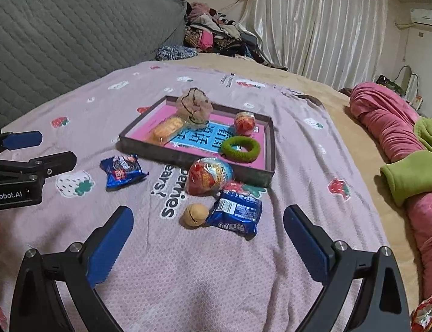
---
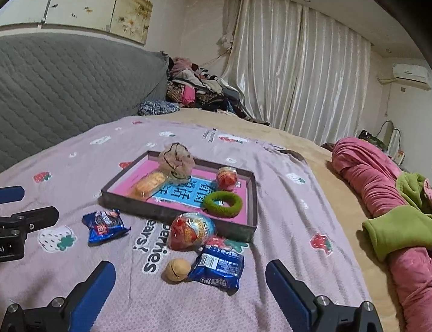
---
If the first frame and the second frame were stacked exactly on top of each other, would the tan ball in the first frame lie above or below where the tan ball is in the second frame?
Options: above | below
above
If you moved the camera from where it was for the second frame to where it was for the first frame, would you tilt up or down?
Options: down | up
down
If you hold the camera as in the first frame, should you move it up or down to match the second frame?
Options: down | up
up
